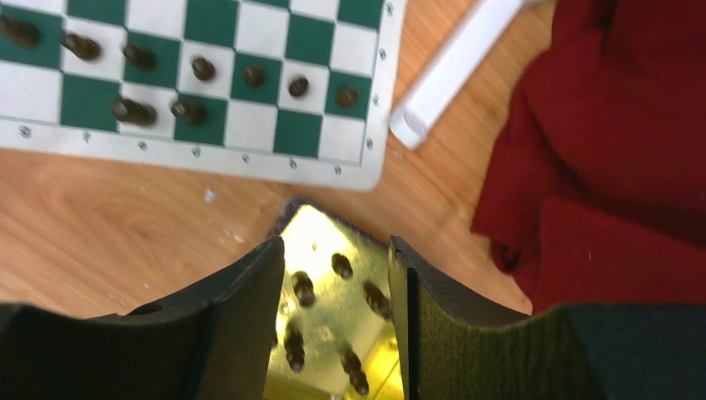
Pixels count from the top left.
Out of pixel (549,47) and pixel (190,157), which one is the farther away?
A) pixel (190,157)
B) pixel (549,47)
B) pixel (549,47)
Guess how far pixel (634,242) is from the lens.
A) 18 centimetres
B) 31 centimetres
C) 52 centimetres
A) 18 centimetres
How far into the scene is pixel (496,249), counting from the camera?
A) 34 centimetres
B) 16 centimetres
A) 34 centimetres
